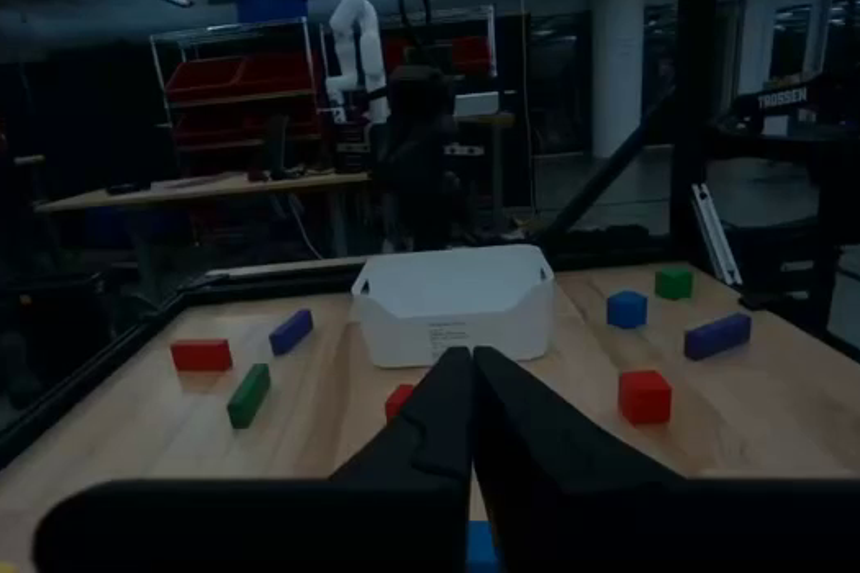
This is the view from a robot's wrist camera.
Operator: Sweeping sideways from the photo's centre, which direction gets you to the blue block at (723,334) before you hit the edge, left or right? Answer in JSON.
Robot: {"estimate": "right"}
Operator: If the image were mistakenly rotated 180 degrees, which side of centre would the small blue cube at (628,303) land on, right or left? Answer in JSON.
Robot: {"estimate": "left"}
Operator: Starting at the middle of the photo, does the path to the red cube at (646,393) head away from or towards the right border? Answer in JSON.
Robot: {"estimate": "towards"}
